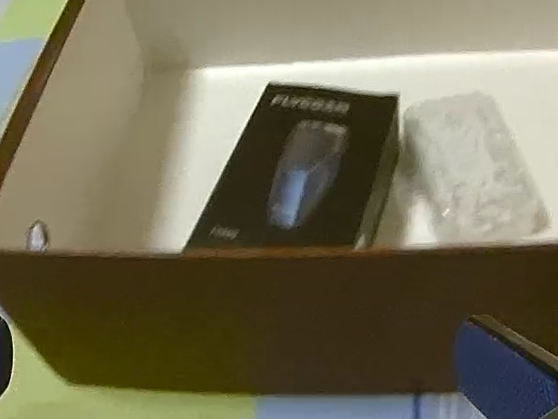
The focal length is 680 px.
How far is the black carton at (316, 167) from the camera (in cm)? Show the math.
Real size: about 8.7 cm
Edges: (225, 165), (393, 169)
Size in pixels = sqrt((393 - 225)^2 + (169 - 165)^2) = 168 px
Depth = focal length * real size / size in pixels = 680 * 8.7 / 168 = 35.2 cm
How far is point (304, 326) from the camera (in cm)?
25.4
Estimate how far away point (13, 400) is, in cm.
32.7
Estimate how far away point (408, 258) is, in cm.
21.5
